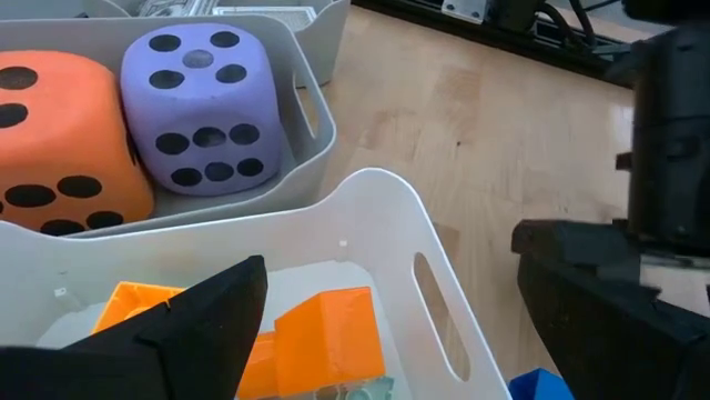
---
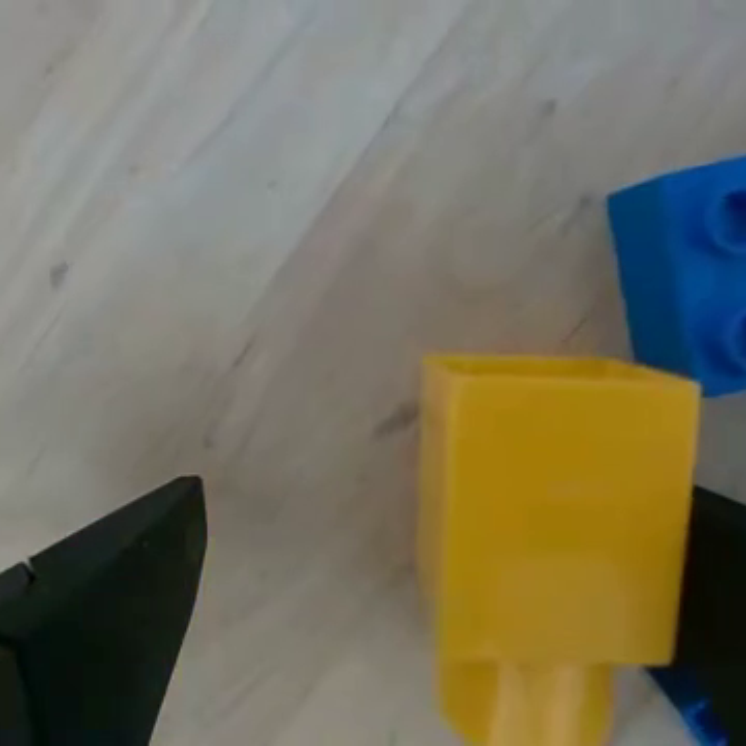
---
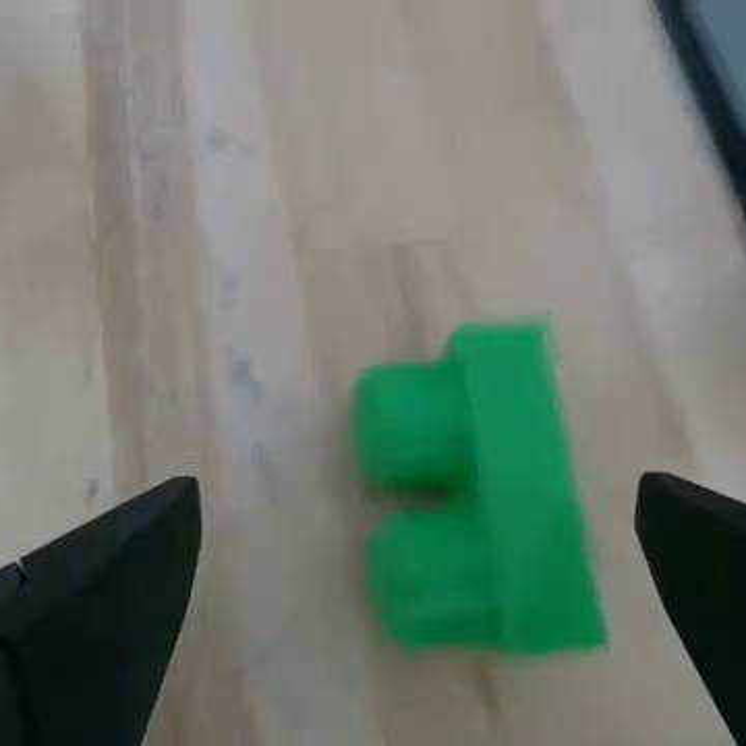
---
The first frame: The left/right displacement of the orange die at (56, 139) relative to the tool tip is 0.142m to the left.
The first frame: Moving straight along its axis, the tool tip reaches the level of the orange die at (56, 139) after 0.058m.
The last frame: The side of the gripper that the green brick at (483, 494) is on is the right.
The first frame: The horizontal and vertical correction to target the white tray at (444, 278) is 0.025m to the right and 0.024m down.
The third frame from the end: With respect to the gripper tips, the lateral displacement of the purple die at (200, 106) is 0.092m to the left.
